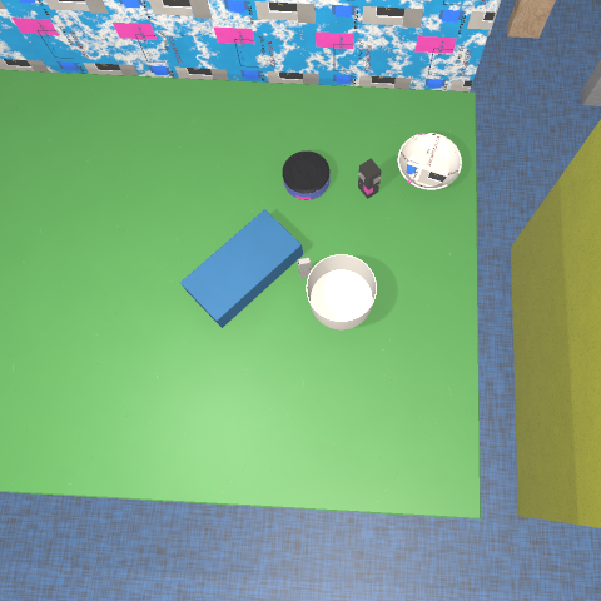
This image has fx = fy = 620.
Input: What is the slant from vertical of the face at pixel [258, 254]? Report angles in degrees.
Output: 90
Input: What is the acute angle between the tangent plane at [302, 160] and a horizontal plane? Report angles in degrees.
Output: 0
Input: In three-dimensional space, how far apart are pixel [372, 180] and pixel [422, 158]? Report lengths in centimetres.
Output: 14
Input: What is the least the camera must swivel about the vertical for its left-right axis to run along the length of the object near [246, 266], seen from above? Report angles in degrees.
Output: 43
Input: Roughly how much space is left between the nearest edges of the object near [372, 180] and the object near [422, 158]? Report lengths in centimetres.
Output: 5
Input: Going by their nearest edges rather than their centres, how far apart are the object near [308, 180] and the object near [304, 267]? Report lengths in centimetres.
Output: 14
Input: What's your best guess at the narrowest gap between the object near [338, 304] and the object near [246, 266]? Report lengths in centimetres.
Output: 5
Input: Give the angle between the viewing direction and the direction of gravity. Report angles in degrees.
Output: 17
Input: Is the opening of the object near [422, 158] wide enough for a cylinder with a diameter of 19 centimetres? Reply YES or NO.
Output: NO
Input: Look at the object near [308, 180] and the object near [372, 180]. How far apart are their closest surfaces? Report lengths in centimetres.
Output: 5
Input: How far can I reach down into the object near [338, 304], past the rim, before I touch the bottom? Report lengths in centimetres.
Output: 6
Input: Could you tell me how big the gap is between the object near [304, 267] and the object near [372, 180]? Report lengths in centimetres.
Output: 17
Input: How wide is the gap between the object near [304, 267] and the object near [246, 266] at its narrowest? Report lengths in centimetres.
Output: 2
